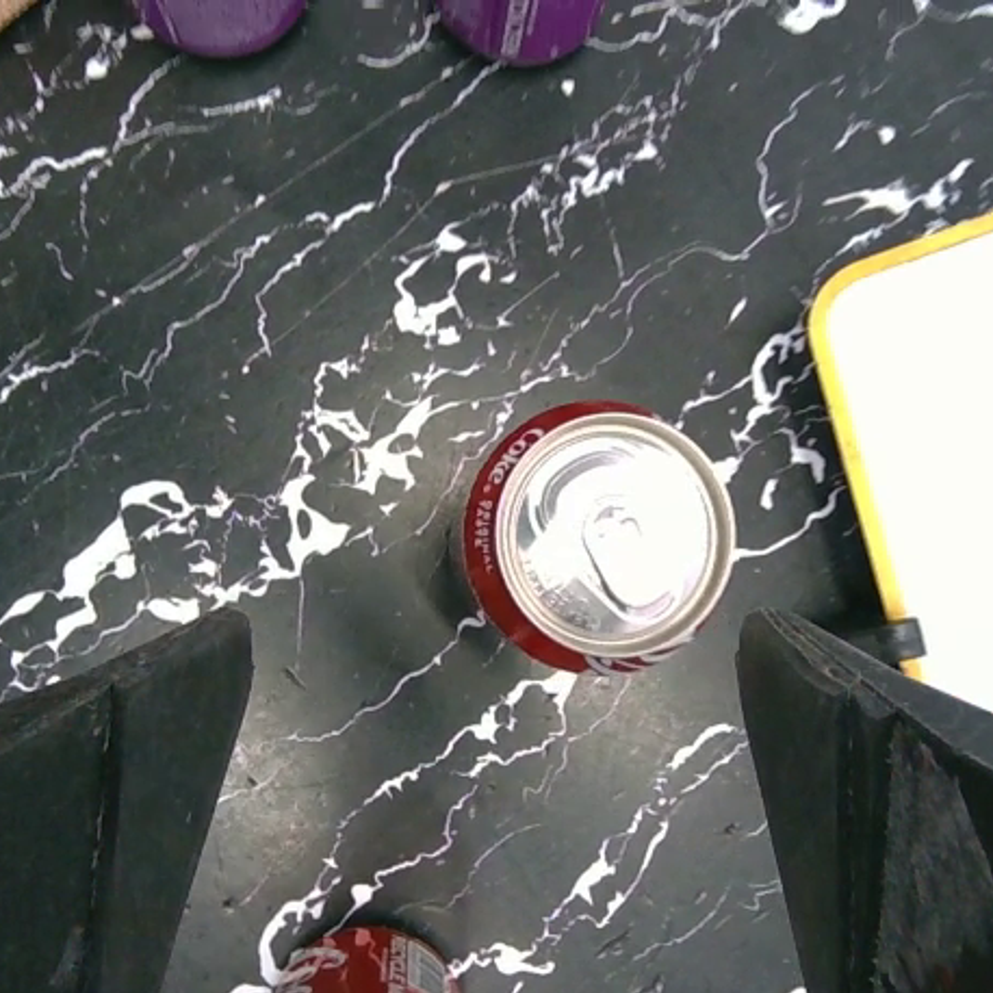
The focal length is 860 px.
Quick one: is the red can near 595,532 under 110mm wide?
yes
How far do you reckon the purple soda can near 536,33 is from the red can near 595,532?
194mm
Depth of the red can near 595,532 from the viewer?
187mm
